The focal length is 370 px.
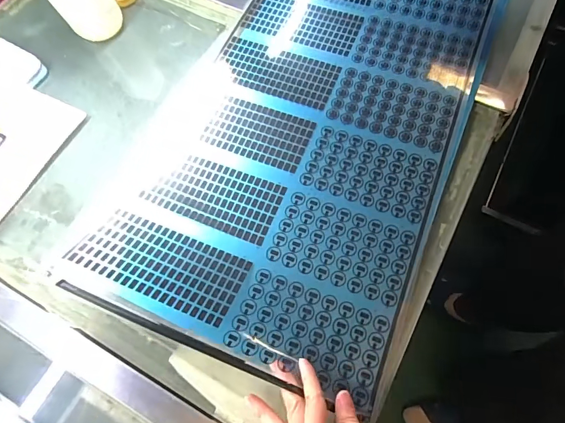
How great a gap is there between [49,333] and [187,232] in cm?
17.5

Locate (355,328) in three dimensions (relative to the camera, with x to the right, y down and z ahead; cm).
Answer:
(8.0, 12.2, 40.0)

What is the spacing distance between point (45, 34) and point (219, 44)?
0.28 meters

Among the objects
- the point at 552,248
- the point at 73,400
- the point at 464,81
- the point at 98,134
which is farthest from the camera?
the point at 552,248

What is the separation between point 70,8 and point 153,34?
4.34 inches

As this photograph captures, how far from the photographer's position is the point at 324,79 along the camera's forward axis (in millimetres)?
513

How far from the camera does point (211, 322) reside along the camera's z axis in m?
0.40

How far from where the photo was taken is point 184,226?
18.09 inches

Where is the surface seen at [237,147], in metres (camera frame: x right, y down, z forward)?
(-0.056, -0.085, 0.494)

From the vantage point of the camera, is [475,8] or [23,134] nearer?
[475,8]

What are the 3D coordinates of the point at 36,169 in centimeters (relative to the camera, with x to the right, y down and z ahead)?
(-31.8, -5.8, 53.1)

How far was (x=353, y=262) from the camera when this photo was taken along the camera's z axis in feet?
1.38

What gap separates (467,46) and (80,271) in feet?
1.84

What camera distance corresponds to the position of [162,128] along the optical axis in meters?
0.53

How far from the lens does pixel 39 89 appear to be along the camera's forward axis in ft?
1.88

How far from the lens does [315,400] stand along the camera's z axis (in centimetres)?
34.3

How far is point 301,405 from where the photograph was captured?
1.154ft

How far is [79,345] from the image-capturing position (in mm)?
438

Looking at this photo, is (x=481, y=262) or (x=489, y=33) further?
(x=481, y=262)

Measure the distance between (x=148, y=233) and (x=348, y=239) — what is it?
23.1 cm

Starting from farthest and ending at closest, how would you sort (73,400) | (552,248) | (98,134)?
1. (552,248)
2. (98,134)
3. (73,400)

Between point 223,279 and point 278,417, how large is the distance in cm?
14.6

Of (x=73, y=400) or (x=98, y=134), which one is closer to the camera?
(x=73, y=400)
